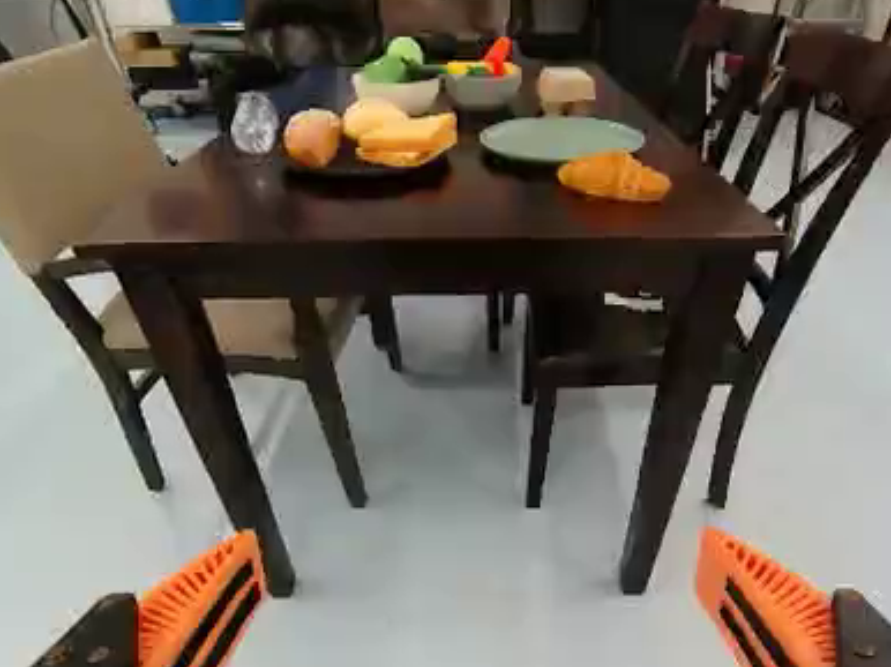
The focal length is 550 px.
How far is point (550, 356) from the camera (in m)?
0.969
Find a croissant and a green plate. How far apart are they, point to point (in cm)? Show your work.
Croissant: pixel (612, 174), depth ~ 66.7 cm
Green plate: pixel (552, 139), depth ~ 87.7 cm
Gap in the image plane ~ 15.3 cm
Depth gap = 87.7 - 66.7 = 21.0 cm
Straight-line distance = sqrt(gap in the image plane**2 + depth gap**2) = sqrt(15.3**2 + 21.0**2) = 26.0 cm
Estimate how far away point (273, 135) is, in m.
0.856
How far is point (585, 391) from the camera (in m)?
1.532
